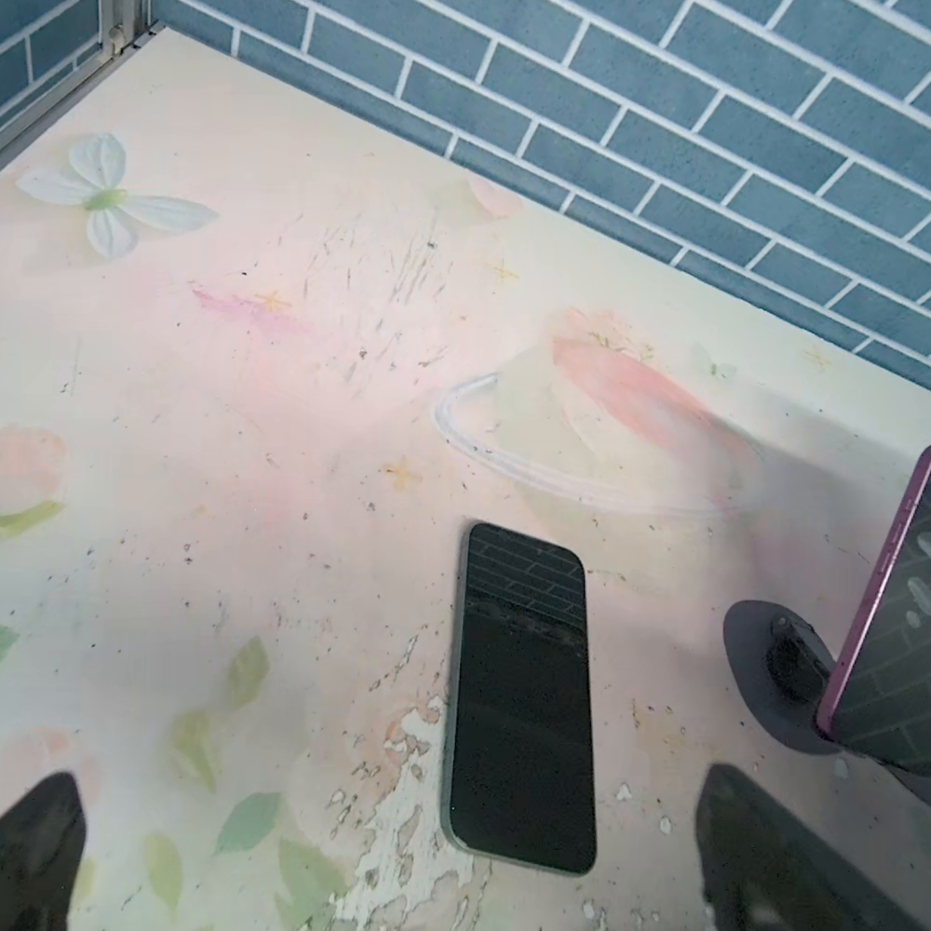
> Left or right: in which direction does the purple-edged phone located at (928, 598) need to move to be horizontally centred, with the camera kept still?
left
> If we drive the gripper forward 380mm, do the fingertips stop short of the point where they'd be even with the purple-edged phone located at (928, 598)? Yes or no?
No.
